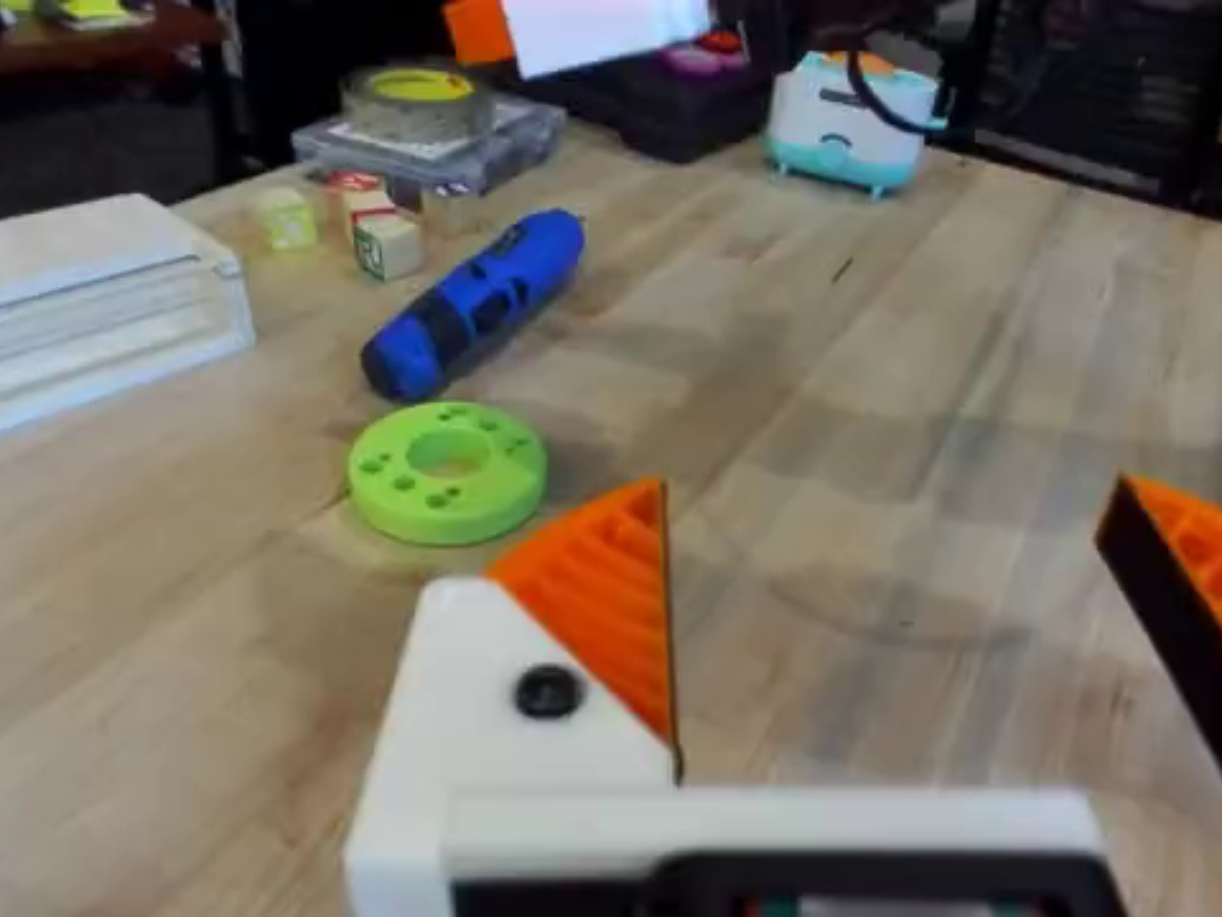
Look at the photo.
how wide the green disc seen at (444, 462) is? Roughly is fine.
The physical width of the green disc seen at (444, 462) comes out to 9 cm.

Work out how far the green disc seen at (444, 462) is from the camera's viewpoint. Roughly is fine.
The estimated depth of the green disc seen at (444, 462) from the camera is 44 cm.

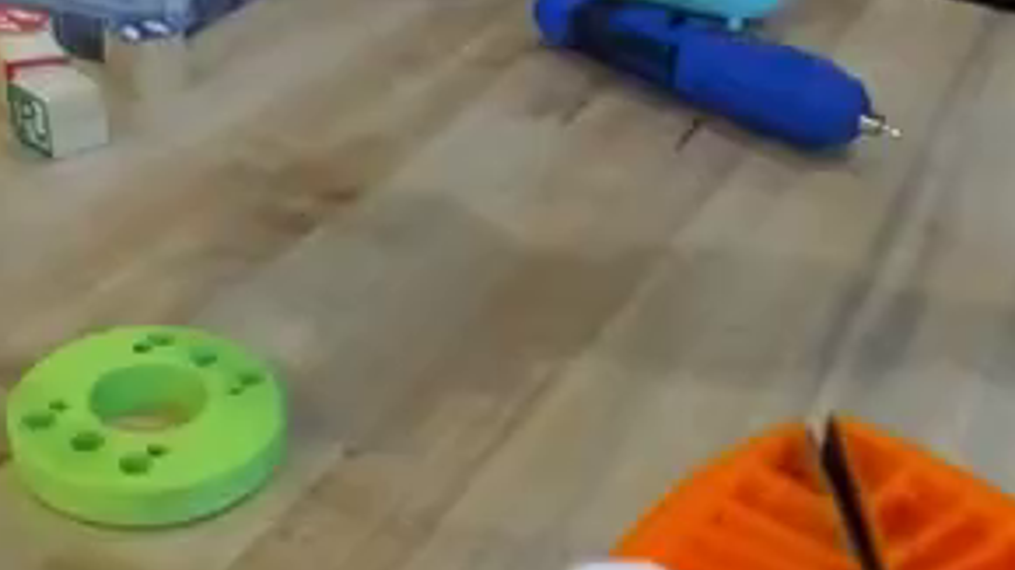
Work out how far the blue screwdriver seen at (747, 78) is from the camera's viewpoint. Roughly is fine.
The estimated depth of the blue screwdriver seen at (747, 78) from the camera is 66 cm.

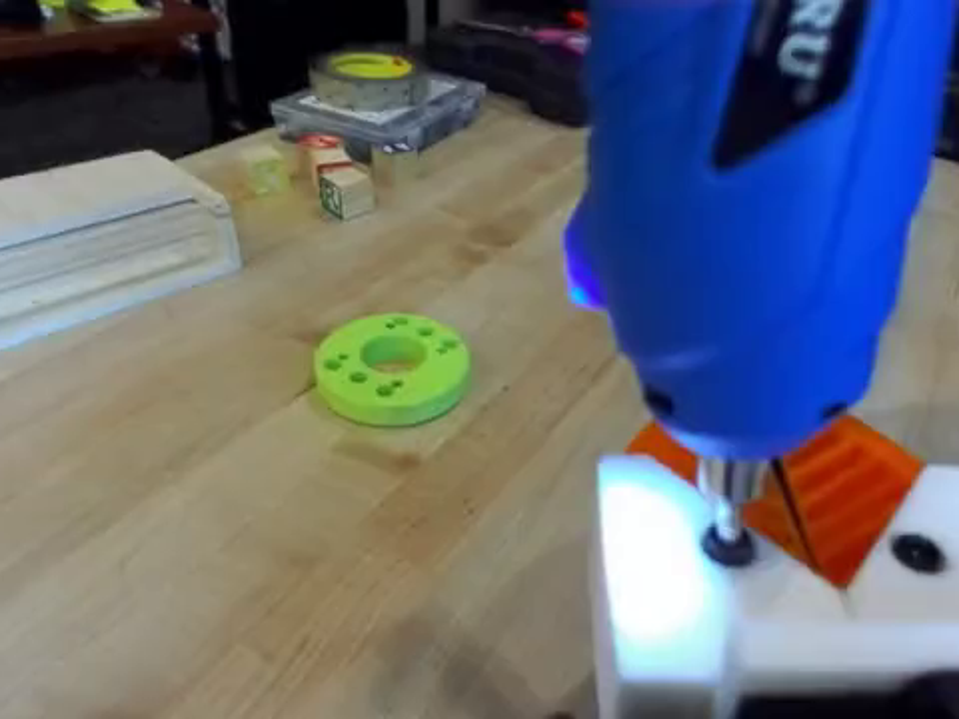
Work out how far the green disc seen at (390, 360) is from the camera's viewpoint. Roughly is fine.
The estimated depth of the green disc seen at (390, 360) from the camera is 44 cm.

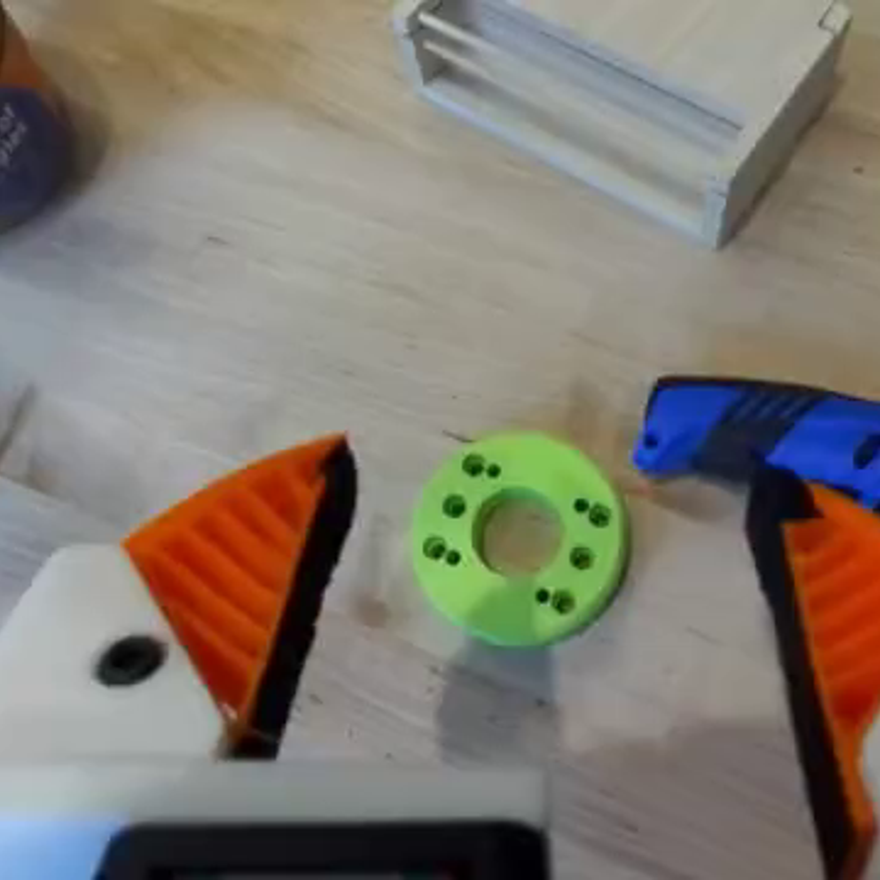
Work out how far the green disc seen at (517, 609) is from the camera's viewpoint. Roughly is fine.
The estimated depth of the green disc seen at (517, 609) from the camera is 35 cm.

